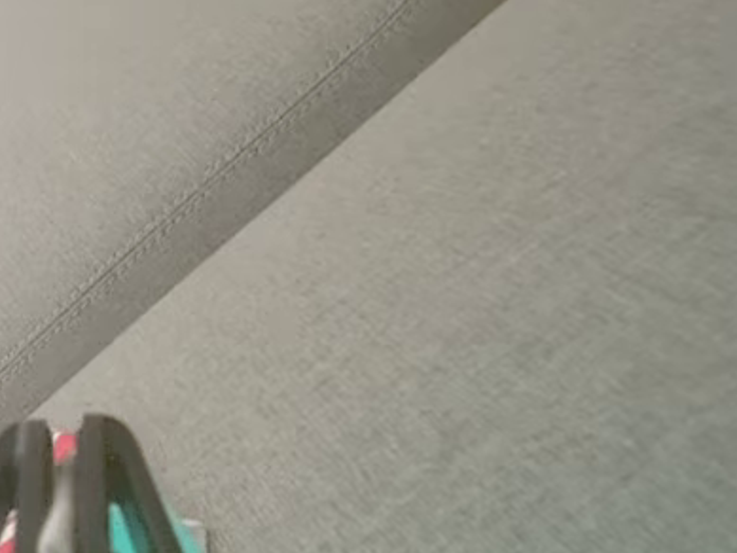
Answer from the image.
Between point <112, 296> and point <311, 360>, the one lying at greater depth is point <112, 296>.
The nearer to the camera, of point <557, 17> and point <29, 78>, is point <557, 17>.
From where the picture was taken, point <233, 55> is about 0.518 m away.
The distance from the camera to point <652, 205> is 0.229 m.
Point <472, 107> sits 0.312 m from the camera.
